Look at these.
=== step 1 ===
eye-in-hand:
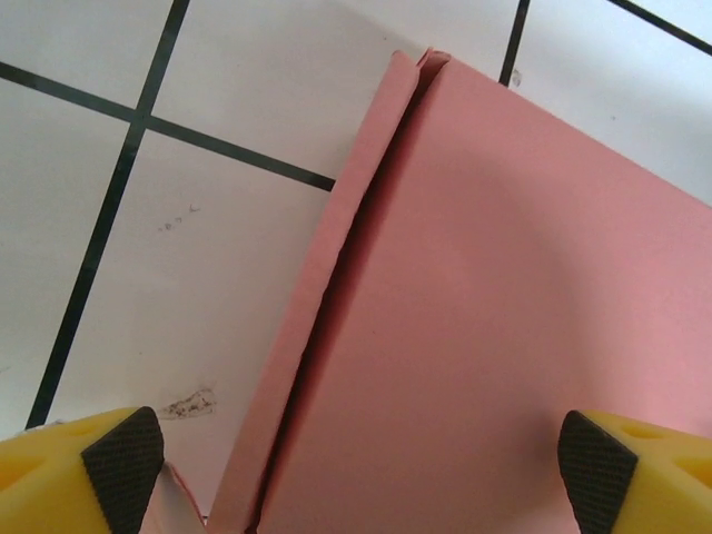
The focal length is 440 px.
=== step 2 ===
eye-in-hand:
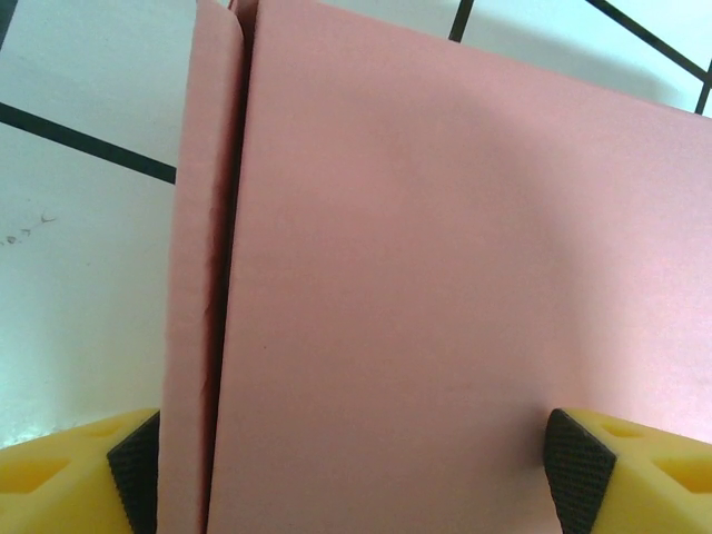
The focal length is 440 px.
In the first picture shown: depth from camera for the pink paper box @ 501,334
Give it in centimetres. 9.2
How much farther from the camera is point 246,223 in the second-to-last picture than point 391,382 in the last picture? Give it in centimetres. 3.5
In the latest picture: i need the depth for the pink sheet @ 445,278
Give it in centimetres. 9.3
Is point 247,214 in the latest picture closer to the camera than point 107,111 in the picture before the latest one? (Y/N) Y.
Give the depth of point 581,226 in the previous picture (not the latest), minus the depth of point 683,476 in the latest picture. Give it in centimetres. 2.8
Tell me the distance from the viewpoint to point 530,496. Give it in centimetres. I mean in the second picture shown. 9.6
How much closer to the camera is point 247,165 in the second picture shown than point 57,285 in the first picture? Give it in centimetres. 3.1
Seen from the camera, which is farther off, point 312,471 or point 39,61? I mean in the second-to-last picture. point 39,61
